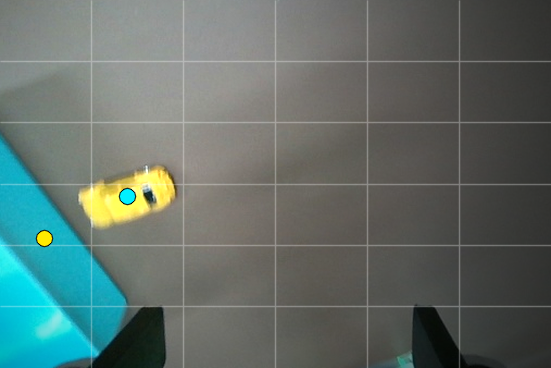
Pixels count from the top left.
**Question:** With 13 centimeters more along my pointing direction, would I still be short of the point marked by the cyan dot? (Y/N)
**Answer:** Y

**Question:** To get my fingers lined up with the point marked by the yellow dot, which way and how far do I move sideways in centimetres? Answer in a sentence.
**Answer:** I need to move sideways to line up with the point marked by the yellow dot, and the move is 28.3 centimeters left.

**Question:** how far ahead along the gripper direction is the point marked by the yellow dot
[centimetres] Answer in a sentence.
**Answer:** In the pointing direction, the distance still to close between the jaws and the point marked by the yellow dot is 28.0 centimeters.

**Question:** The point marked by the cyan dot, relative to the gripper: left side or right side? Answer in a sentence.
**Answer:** To bring the tool in line with the point marked by the cyan dot, nudge it left.

